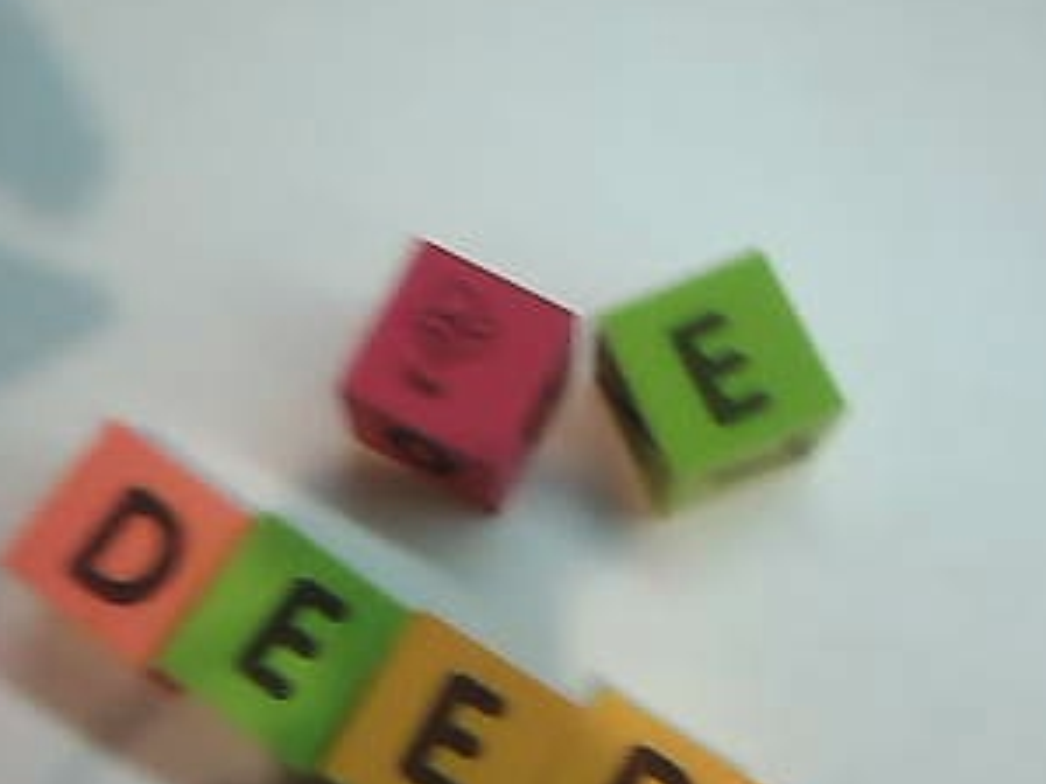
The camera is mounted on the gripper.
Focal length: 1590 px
Q: Suppose an object were set at the exact midpoint of the orange block at (127,544) and the lime-green block at (288,635). Would it show up left of the orange block at (127,544) in the image?
A: no
Q: To drag the lime-green block at (288,635) away from the orange block at (127,544), should I pull it leftward in the picture?
A: no
